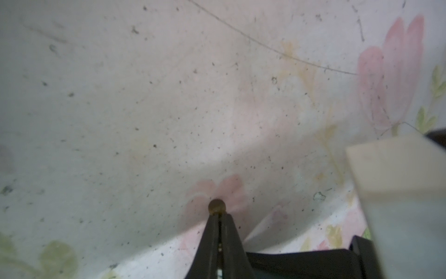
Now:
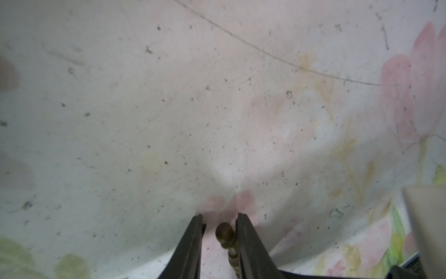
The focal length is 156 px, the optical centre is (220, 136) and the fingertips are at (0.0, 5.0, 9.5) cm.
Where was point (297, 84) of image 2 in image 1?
[282, 70]
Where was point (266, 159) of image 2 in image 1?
[254, 143]
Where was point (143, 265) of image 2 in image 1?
[133, 251]
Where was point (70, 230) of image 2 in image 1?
[55, 216]
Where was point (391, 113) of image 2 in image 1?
[366, 101]
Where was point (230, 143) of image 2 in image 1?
[218, 127]
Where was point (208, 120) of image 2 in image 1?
[196, 104]
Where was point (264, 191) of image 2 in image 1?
[252, 174]
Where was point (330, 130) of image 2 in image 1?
[312, 116]
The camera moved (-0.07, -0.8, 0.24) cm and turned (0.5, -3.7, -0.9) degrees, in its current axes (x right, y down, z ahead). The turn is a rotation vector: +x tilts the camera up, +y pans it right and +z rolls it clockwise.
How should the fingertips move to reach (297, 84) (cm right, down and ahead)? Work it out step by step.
In image 1: (282, 70)
Lens distortion: small, but non-square pixels can throw off triangulation
Depth by eye ≈ 9.8 cm
Right of the camera ≈ 4.9 cm
Down from the camera ≈ -3.1 cm
Offset = (right, down, depth) − fingertips = (4.9, -3.1, 9.8) − (0.0, 5.0, 9.5) = (4.9, -8.1, 0.3) cm
Is that point where the fingertips would close? no
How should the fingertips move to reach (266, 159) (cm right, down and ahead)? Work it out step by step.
In image 1: (254, 143)
Lens distortion: small, but non-square pixels can throw off triangulation
Depth by eye ≈ 10.3 cm
Right of the camera = (x − centre x) × depth ÷ focal length = (266 − 220) × 10.3 ÷ 156 = 3.0 cm
Down from the camera = (y − centre y) × depth ÷ focal length = (159 − 136) × 10.3 ÷ 156 = 1.5 cm
Offset = (right, down, depth) − fingertips = (3.0, 1.5, 10.3) − (0.0, 5.0, 9.5) = (3.0, -3.5, 0.8) cm
Is that point where the fingertips would close? no
